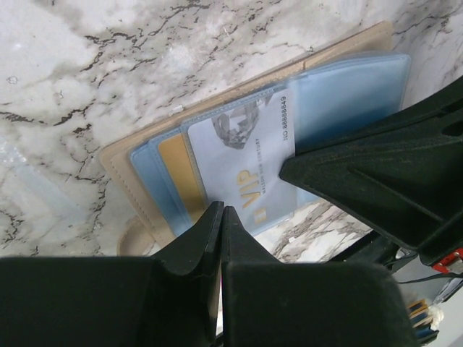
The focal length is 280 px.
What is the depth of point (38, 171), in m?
0.111
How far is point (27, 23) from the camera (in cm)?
8.5
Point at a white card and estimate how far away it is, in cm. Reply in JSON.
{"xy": [241, 146], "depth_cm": 14.1}
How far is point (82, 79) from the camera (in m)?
0.100
